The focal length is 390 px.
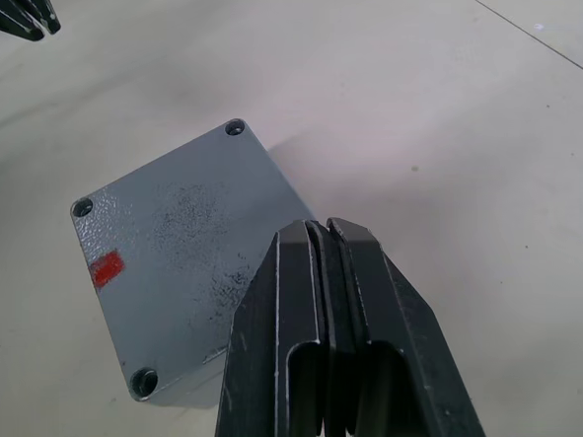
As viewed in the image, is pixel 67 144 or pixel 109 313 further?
pixel 67 144

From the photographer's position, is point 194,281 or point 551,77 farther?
point 551,77

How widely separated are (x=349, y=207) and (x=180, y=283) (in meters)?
0.094

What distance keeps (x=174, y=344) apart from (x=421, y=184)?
130mm

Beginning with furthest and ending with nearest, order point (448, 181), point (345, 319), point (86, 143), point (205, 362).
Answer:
point (86, 143), point (448, 181), point (205, 362), point (345, 319)

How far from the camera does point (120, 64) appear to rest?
0.258m

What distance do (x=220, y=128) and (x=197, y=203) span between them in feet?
0.102

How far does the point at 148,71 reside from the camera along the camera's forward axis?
250 millimetres

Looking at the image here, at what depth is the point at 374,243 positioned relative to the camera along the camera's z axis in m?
0.078

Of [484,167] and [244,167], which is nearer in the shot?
[244,167]

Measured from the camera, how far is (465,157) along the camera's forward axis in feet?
0.606

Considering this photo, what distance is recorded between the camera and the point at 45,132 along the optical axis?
0.792 feet

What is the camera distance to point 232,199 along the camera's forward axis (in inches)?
5.02

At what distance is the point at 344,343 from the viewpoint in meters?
0.061

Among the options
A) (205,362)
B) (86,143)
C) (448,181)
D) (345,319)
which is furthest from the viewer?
(86,143)

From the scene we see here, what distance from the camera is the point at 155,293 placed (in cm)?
11.6

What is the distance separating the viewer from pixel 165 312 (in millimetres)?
113

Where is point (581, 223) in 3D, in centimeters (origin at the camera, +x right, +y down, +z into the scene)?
(12.3, 0.2, 16.1)

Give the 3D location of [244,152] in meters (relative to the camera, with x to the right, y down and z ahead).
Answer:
(-0.017, -0.023, 0.137)

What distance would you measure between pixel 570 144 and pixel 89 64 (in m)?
0.293

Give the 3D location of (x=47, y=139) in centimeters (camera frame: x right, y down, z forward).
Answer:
(-15.1, -4.9, 23.8)

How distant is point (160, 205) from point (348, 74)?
0.471 feet
